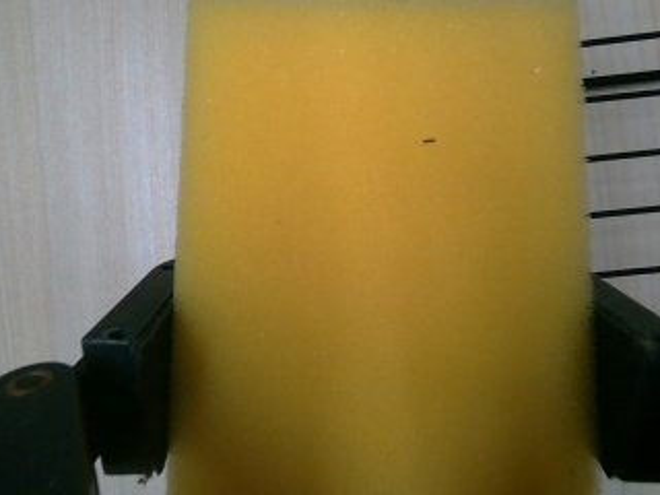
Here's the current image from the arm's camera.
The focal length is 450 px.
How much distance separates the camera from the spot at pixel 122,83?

17.4 cm

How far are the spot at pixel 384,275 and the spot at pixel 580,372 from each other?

3.3 cm

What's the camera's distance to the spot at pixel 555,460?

6.4 cm

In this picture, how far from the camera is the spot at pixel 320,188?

6.3 cm

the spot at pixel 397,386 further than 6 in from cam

no

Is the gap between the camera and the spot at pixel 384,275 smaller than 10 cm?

yes

